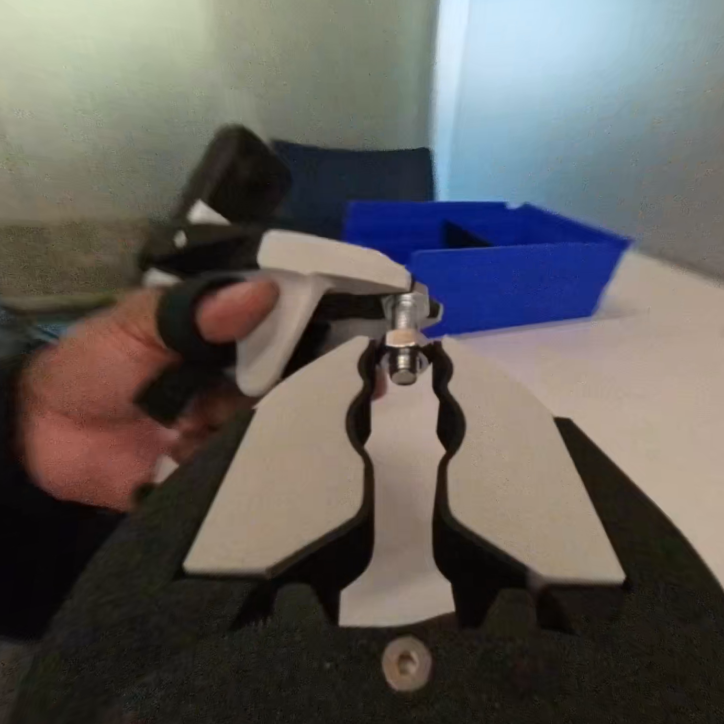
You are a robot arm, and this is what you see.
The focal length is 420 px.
Query: Estimate the depth separation of the spot at pixel column 661, row 86 relative to the spot at pixel column 112, row 715. Measure in centimeters.
Result: 64.5
Query: Tell me which of the spot at pixel column 719, row 429 and the spot at pixel column 350, row 296 is more distant from the lens.
Result: spot at pixel column 719, row 429
Query: From the camera, how far is the spot at pixel column 95, row 136? Measure in centimeters.
Result: 110.1
Query: Is the spot at pixel column 443, row 13 nearer than 50cm to the camera or not? (Y/N)
Result: N
Query: What's the 3D distance the spot at pixel column 661, row 86 to the spot at pixel column 443, row 13? Measure in centimeters.
Result: 78.2
Query: Say the depth of the spot at pixel column 466, row 492. Measure in centimeters.
Result: 7.2
Query: Distance, the spot at pixel column 112, row 715 to the spot at pixel column 719, row 429? Measure in centimeters.
Result: 43.3
